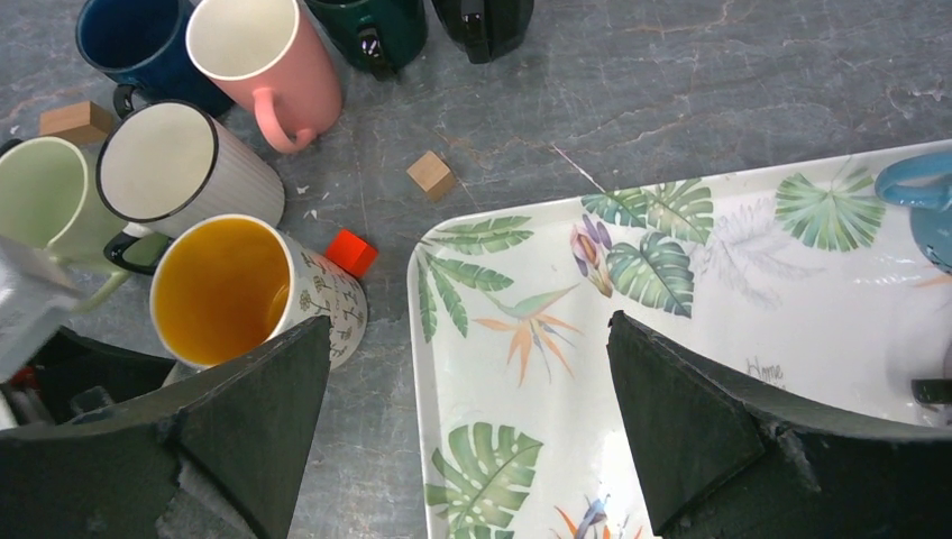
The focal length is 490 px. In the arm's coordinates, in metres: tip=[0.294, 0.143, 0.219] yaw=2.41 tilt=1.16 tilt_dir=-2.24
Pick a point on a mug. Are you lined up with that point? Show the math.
Mug: pixel (225, 286)
Where the gripper would land if lowered straight down: (513, 369)
Gap right in the image ≈ -0.185 m
Gap up in the image ≈ 0.050 m
Image right, in the arm's axes = (cos(yaw), sin(yaw)) = (cos(2.41), sin(2.41)) = (-0.744, 0.668)
Image up, in the arm's axes = (-sin(yaw), cos(yaw)) = (-0.668, -0.744)
Move = gap right · image right + gap up · image up = -0.185 · (-0.744, 0.668) + 0.050 · (-0.668, -0.744) = (0.104, -0.161) m
Target = tip + move = (0.294, 0.143) + (0.104, -0.161) = (0.398, -0.018) m
Distance to move = √(0.104² + (-0.161)²) = 0.192 m
Lined up (within 0.02 m)? 0.192 ≥ 0.02, so no
